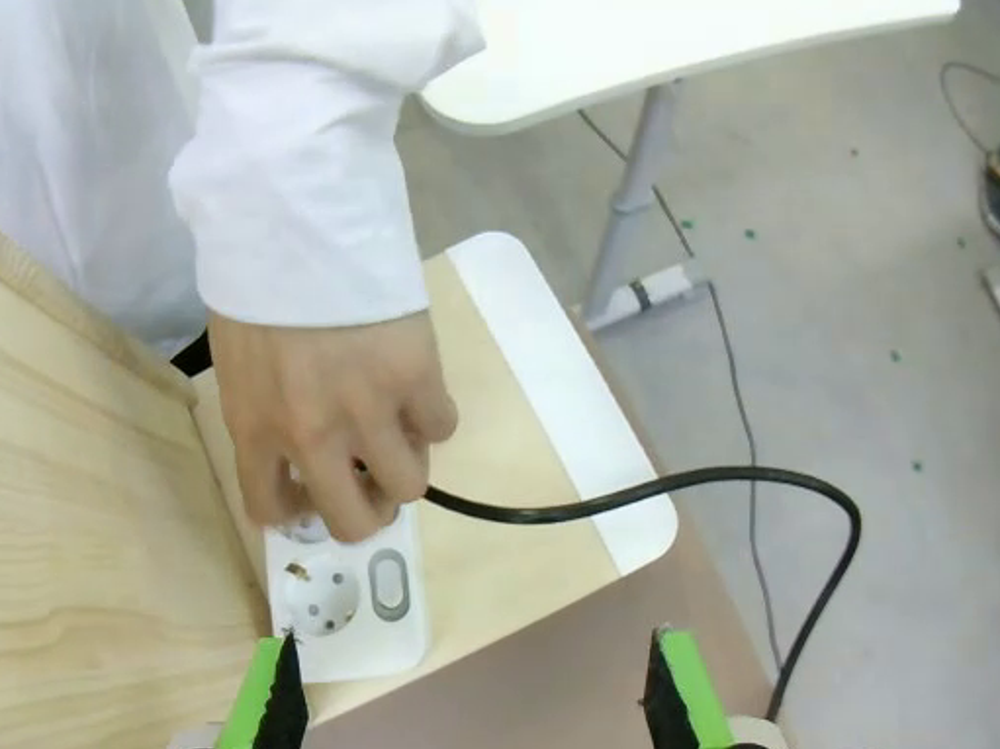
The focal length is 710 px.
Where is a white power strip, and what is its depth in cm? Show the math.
Location: (349, 603)
Edges: (271, 604), (421, 587)
Apparent span = sqrt((421 - 271)^2 + (604 - 587)^2) = 151 px
Actual span ≈ 7.0 cm
Depth = focal length * actual span / apparent span = 710 * 7.0 / 151 = 32.9 cm
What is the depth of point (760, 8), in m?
0.488
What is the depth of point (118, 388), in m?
0.281
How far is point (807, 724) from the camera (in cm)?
116.9
